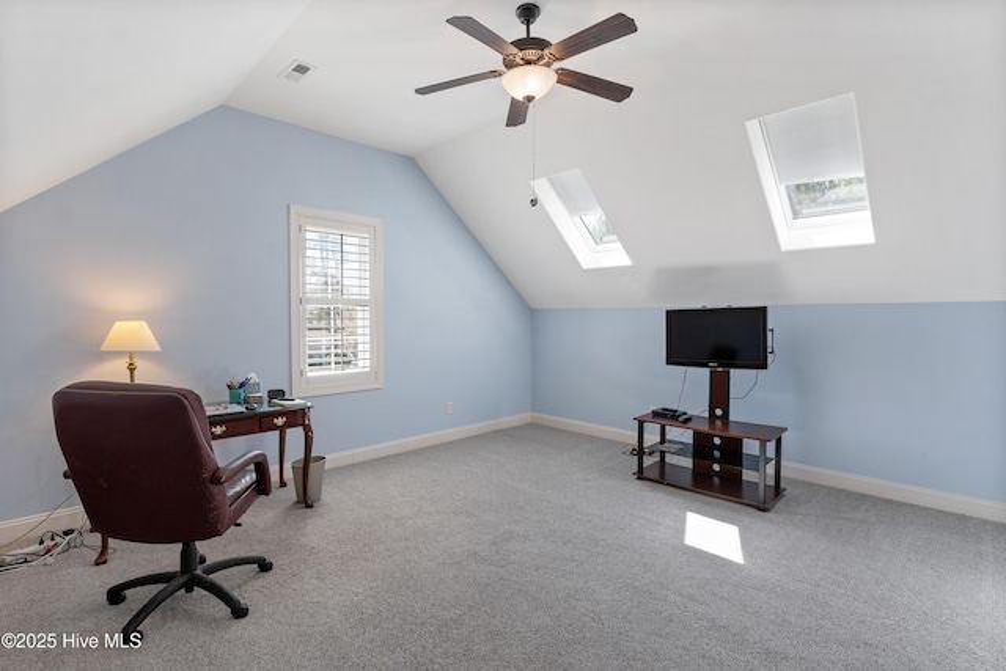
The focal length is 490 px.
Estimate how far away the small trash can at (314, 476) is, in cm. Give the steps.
Edges: (312, 455), (312, 503)
Actual size ≈ 34.3 cm
Size in the image = 503 − 455 = 48 px
Distance from the camera = focal length × actual size / size in the image = 490 × 34.3 / 48 = 350.1 cm
